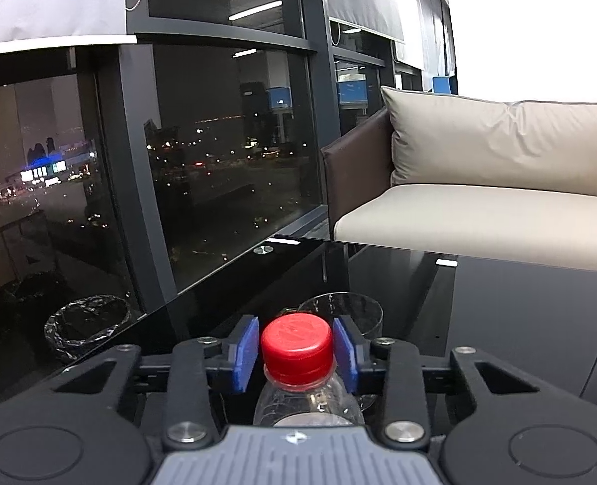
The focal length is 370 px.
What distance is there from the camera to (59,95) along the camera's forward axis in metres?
1.07

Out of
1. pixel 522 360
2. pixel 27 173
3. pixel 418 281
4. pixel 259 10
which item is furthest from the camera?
pixel 259 10

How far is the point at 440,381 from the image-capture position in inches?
3.48

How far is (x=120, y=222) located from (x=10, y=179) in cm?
49.5

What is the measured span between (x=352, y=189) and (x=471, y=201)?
42.9 cm

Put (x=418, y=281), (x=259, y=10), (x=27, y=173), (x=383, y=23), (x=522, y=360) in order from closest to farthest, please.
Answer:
(x=522, y=360)
(x=418, y=281)
(x=27, y=173)
(x=259, y=10)
(x=383, y=23)

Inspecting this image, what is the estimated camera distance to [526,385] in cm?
6.9

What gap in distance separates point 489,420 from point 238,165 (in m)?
2.05

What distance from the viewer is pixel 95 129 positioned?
122.6 cm

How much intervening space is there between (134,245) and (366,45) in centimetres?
276.4

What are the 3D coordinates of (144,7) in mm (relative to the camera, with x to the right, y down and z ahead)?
(-653, -993, 1234)

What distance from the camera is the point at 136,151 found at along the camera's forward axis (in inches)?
49.16

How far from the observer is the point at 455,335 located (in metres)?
0.49

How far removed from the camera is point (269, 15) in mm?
1986

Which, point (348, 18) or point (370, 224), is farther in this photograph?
point (348, 18)

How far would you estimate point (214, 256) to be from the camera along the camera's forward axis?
1.90 meters

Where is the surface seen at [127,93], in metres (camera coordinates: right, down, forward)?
(-0.637, -0.555, 1.193)

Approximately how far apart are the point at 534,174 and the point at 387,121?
2.183 ft

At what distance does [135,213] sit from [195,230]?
1.632 feet

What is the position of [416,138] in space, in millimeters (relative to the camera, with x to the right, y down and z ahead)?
(470, -415, 1386)

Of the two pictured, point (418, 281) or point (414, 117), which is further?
point (414, 117)

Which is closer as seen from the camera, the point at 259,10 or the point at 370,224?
the point at 370,224

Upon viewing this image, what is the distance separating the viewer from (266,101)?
2142 millimetres
